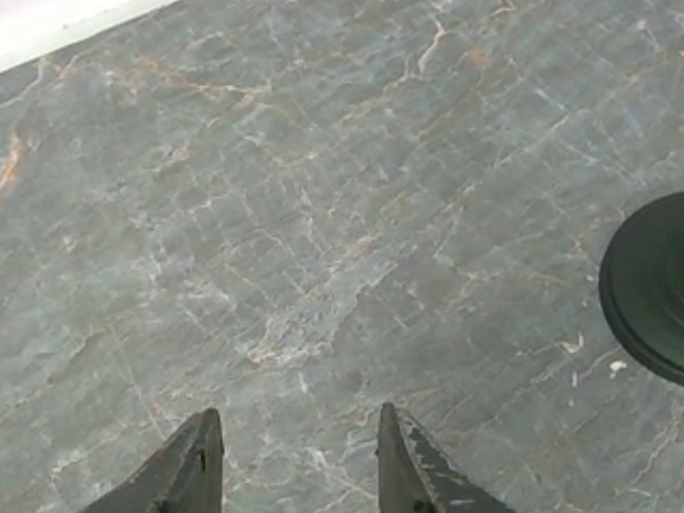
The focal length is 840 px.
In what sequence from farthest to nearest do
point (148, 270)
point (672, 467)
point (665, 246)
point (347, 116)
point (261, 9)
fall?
point (261, 9), point (347, 116), point (148, 270), point (665, 246), point (672, 467)

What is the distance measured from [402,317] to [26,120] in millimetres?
280

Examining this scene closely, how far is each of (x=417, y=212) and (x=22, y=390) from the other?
9.65 inches

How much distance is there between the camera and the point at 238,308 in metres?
0.47

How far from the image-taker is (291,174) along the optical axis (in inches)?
19.99

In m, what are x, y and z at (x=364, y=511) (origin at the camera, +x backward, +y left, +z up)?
(-0.412, -0.011, -0.128)

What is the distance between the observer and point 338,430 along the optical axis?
0.43 meters

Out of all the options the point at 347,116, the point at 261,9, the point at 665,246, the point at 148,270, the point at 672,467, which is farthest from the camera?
the point at 261,9

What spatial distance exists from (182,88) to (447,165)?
0.586 ft

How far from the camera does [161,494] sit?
10.1 centimetres

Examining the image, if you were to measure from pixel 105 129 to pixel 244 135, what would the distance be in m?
0.09

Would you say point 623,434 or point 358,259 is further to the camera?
point 358,259

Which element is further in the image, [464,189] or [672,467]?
[464,189]

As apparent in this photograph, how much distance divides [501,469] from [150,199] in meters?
0.26

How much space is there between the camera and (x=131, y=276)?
485 millimetres

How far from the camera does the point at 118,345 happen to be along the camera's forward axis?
0.47m

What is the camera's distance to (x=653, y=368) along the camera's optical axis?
431 mm

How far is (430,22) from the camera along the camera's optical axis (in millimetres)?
551

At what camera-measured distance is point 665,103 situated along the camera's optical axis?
50.7cm

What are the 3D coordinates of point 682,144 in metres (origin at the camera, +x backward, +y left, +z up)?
(-0.493, -0.195, 0.063)

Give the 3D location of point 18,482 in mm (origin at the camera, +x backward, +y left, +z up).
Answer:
(-433, 174, -121)

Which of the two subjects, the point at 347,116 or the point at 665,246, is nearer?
the point at 665,246

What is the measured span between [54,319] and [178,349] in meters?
0.08
